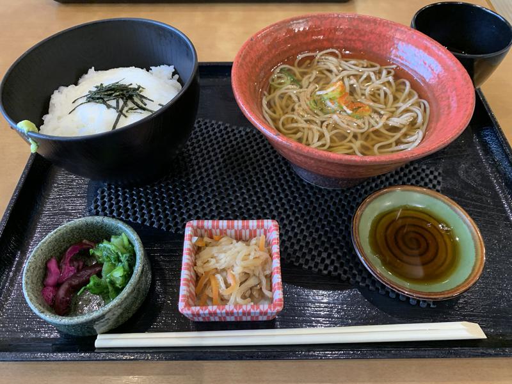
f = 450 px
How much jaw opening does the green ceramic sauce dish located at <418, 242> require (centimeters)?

about 8.6cm

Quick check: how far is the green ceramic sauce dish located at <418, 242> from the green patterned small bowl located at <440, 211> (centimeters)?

about 2.7cm

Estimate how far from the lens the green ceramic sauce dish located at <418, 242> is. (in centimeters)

about 28.2cm

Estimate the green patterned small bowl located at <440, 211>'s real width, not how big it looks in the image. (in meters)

about 0.085m

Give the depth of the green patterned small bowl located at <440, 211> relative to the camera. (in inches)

about 11.4in

